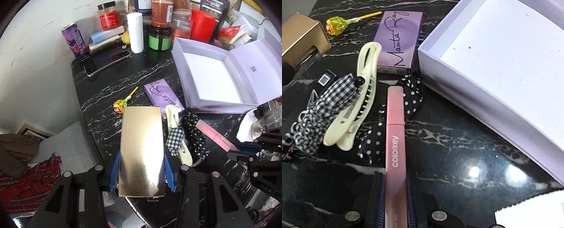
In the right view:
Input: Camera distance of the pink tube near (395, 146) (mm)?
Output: 121 mm, roughly.
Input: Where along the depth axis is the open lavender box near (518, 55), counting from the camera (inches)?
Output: 8.1 in.
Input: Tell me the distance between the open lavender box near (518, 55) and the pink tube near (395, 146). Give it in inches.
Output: 7.2 in or so.
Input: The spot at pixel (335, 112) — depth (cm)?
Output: Looks like 16.7 cm.
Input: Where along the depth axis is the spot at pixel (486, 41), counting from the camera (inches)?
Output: It's about 8.4 in away.
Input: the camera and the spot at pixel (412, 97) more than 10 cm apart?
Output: Yep.
